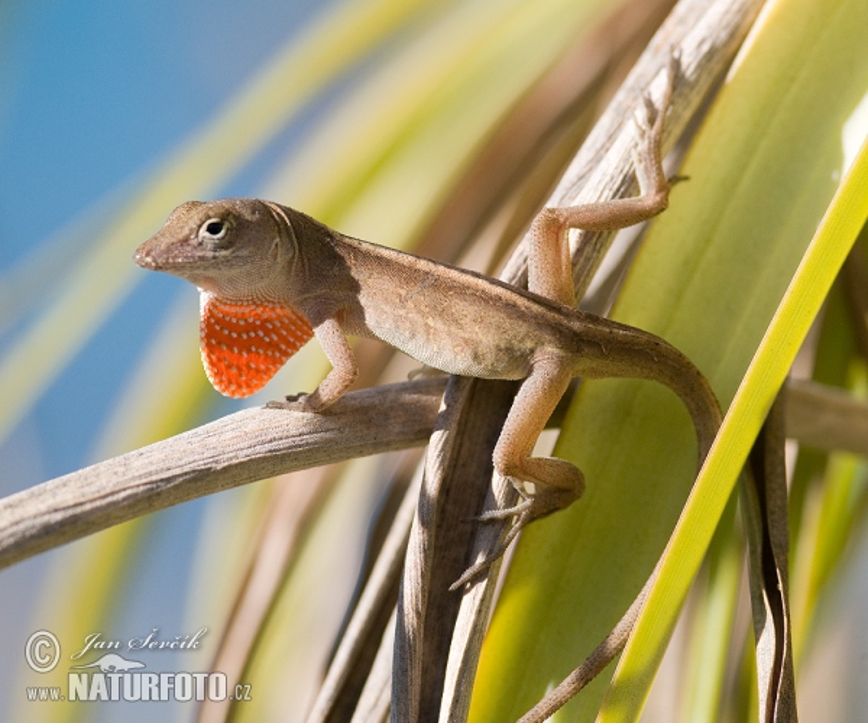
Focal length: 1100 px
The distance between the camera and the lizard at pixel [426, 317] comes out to 0.154 m.
